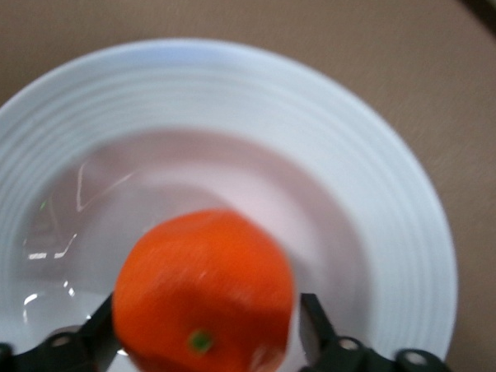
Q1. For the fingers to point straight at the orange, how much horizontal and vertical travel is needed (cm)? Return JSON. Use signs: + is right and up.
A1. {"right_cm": 0.0, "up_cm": 3.3}

